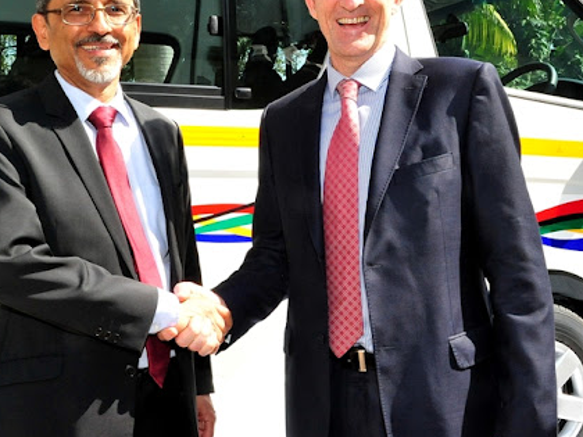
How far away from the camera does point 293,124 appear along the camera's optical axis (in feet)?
6.80

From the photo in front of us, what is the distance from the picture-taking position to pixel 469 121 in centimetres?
187

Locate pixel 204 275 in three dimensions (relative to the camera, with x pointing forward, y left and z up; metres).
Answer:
(3.16, 0.32, -0.21)

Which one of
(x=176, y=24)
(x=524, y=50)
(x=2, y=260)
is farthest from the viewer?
(x=524, y=50)

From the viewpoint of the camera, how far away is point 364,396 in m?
1.88

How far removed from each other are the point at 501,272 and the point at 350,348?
0.37 meters

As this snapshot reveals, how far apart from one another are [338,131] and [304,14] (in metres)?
1.53

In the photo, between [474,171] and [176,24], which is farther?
[176,24]

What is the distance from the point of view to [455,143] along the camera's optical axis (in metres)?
1.87

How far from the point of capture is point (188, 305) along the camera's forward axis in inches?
76.1

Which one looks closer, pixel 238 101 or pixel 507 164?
pixel 507 164

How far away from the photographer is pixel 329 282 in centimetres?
196

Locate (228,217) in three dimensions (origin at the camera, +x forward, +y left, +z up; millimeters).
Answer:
(3193, 236, 5)

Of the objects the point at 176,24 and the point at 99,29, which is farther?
the point at 176,24

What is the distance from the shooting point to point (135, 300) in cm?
178

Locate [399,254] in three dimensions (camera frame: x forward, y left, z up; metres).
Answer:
(1.84, -0.23, -0.08)

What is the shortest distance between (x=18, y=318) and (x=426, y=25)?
7.67 feet

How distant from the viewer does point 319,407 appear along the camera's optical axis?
1.91 meters

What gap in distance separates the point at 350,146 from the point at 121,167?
1.72 feet

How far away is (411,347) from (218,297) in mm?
511

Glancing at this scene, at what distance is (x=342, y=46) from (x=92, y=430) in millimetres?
1015

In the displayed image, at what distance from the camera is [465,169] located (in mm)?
1873

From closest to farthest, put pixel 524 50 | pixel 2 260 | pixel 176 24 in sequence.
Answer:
pixel 2 260 < pixel 176 24 < pixel 524 50
